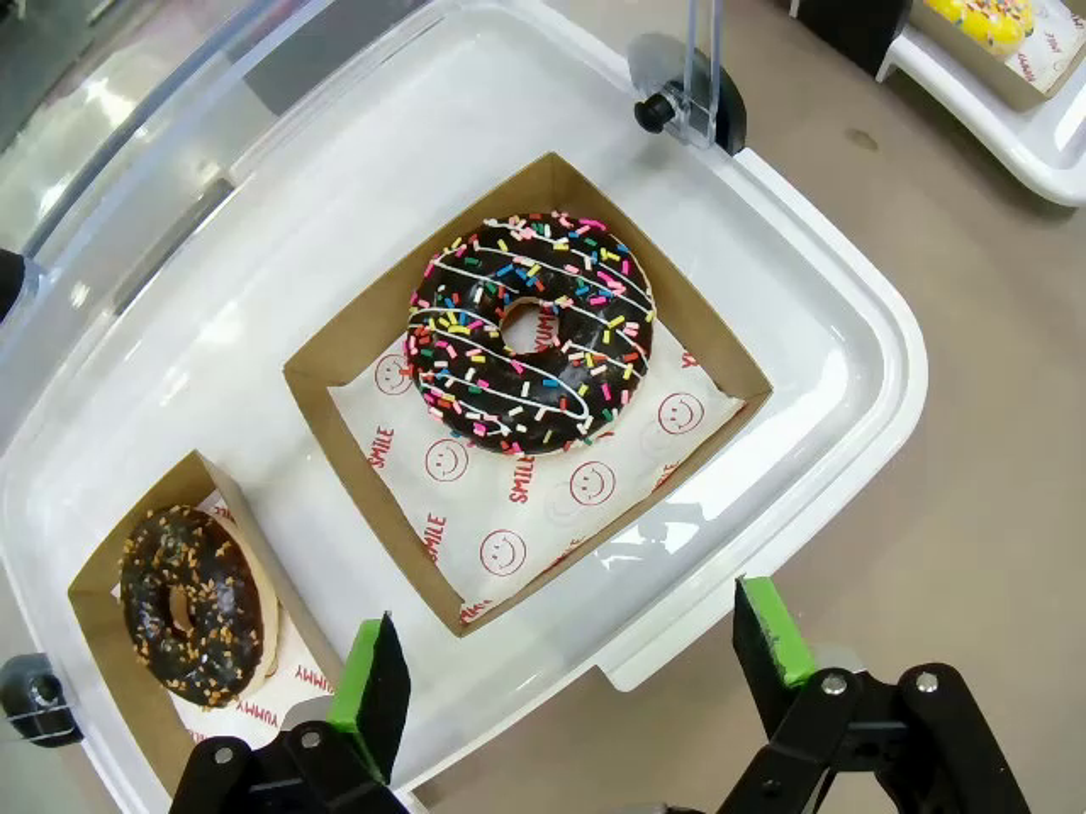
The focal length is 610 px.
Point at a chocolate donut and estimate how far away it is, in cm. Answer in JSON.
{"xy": [537, 402], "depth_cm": 20.8}
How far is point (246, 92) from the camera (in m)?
0.241
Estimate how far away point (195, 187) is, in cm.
26.1
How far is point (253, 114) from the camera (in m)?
0.254
